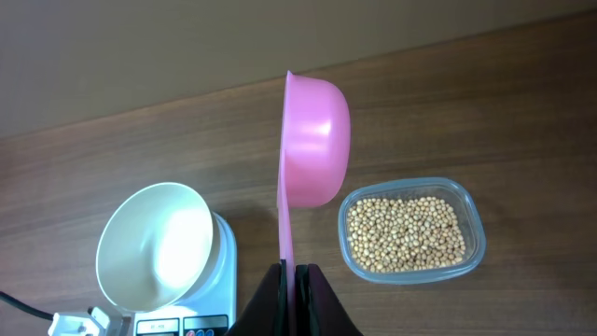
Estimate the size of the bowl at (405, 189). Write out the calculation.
Physical size ≈ 15.9 cm
Opposite edges: (340, 238), (481, 224)
Apparent size = √((481 − 340)² + (238 − 224)²) = 142 px
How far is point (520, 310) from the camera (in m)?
0.355
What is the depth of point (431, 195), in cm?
39.1
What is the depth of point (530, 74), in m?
0.486
